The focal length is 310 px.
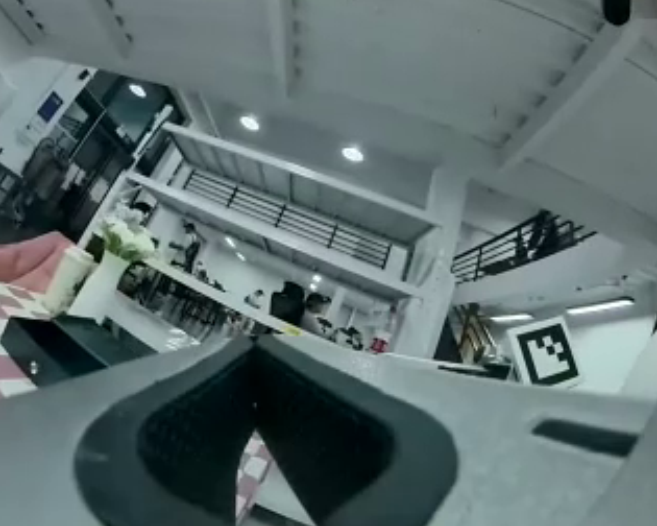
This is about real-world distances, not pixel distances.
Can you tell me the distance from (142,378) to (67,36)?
478.3cm

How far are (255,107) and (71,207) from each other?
4.453 metres

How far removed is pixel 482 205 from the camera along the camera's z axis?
16.337ft

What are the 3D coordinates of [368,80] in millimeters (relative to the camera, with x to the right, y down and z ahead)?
(375, -1418, 2265)

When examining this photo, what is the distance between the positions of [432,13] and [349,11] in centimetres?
54.4

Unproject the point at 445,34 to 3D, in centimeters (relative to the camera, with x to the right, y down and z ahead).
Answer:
(82.3, -137.4, 167.3)

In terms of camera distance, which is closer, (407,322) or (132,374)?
(132,374)

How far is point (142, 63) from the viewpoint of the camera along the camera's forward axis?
2484 millimetres

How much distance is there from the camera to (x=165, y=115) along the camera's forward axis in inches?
70.06

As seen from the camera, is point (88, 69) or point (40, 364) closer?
point (40, 364)

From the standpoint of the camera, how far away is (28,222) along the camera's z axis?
3.589m

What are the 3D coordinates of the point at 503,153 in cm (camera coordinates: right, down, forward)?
(148.4, -82.3, 245.5)

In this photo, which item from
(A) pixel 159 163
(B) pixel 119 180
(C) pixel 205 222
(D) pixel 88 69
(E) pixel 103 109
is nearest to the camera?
(B) pixel 119 180

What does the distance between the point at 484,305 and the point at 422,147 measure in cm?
461.6

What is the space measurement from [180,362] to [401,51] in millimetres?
2402

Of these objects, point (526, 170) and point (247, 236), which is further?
point (526, 170)

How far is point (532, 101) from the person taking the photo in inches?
76.94

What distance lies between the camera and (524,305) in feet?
18.905

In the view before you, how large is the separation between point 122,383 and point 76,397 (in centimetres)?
1.2

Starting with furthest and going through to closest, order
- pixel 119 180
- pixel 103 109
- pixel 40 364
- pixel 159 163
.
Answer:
pixel 159 163 → pixel 103 109 → pixel 119 180 → pixel 40 364

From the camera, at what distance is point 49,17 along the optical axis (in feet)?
6.706

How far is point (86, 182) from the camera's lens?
459.4cm

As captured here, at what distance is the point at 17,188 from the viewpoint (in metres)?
3.150
